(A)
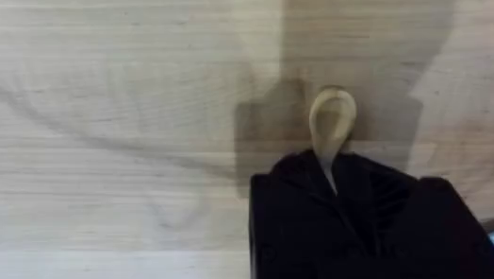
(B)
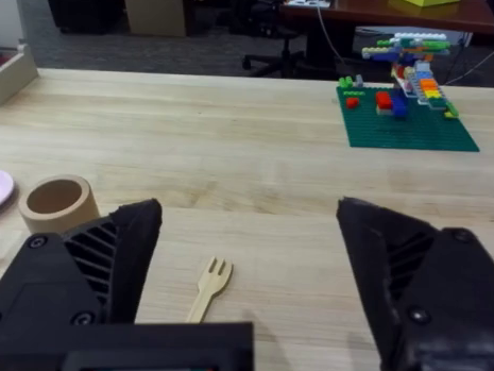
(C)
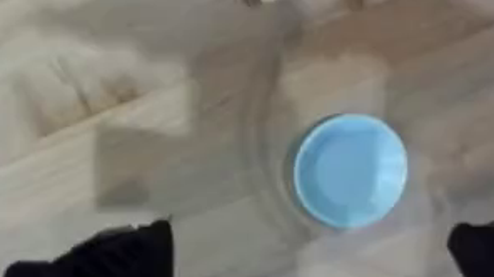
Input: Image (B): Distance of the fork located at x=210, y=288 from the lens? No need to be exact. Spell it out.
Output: thirty-three centimetres
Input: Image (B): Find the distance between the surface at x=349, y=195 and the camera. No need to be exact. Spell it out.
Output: forty-two centimetres
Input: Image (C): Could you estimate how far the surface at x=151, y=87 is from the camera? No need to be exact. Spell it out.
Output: forty-one centimetres
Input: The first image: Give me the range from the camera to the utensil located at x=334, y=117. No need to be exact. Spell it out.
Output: twenty centimetres
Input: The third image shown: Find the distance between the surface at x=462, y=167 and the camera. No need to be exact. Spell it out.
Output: forty-five centimetres
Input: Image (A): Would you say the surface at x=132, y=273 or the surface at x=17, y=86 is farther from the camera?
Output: the surface at x=132, y=273
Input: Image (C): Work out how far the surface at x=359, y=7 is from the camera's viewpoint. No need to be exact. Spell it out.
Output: forty-three centimetres
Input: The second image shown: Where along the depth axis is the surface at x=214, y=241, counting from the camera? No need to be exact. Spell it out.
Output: thirty-seven centimetres
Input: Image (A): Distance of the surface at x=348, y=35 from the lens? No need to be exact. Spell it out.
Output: seventeen centimetres
